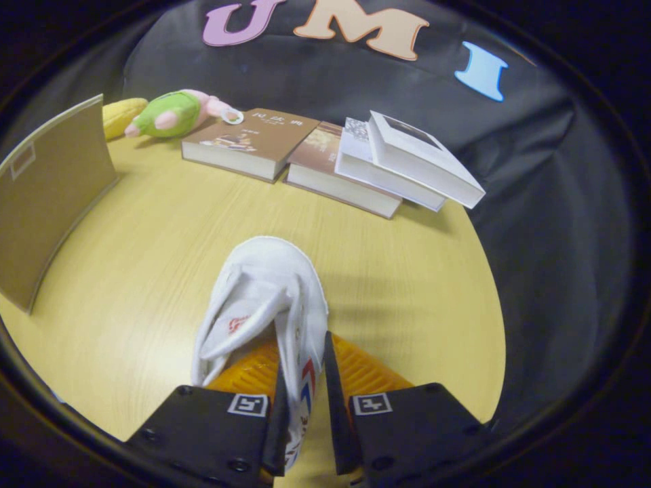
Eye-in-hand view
Q: The surface at (362, 285) or the surface at (451, 226), which one's closer?
A) the surface at (362, 285) B) the surface at (451, 226)
A: A
Q: hey which is further back, the surface at (184, 214) or the surface at (485, 308)
A) the surface at (184, 214) B) the surface at (485, 308)
A: B
Q: In this picture, how far from the camera is the surface at (410, 185)?
A) 0.286 meters B) 0.142 meters C) 0.573 meters D) 0.071 meters
A: A
